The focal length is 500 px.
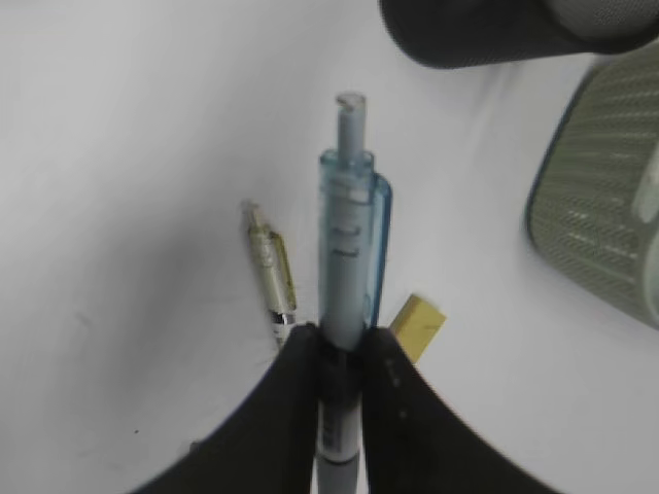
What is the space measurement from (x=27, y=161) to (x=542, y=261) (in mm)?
279

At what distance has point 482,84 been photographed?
0.272m

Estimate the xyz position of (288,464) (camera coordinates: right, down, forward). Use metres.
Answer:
(-0.005, 0.031, 0.067)

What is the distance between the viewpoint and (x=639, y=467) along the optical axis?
0.392 metres

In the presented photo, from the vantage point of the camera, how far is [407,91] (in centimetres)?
25.8

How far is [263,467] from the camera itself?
0.066m

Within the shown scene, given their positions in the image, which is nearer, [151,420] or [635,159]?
[635,159]

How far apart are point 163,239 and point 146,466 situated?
117 millimetres

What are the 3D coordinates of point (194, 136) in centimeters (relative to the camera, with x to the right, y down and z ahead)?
(-6.1, -4.1, 22.8)

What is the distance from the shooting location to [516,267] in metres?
0.308

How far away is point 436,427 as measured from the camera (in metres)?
0.077

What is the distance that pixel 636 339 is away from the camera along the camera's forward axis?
0.360 metres

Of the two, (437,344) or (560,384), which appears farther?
(560,384)

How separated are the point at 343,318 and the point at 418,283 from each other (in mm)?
187

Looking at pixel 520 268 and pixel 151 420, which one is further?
pixel 520 268

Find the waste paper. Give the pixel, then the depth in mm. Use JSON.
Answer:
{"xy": [645, 195], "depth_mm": 210}

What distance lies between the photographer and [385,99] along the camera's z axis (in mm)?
255

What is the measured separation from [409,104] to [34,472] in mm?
252

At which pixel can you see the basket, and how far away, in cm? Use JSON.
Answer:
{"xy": [608, 225], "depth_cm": 22.4}

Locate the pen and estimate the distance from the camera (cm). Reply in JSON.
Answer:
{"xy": [349, 236], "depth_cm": 9.6}
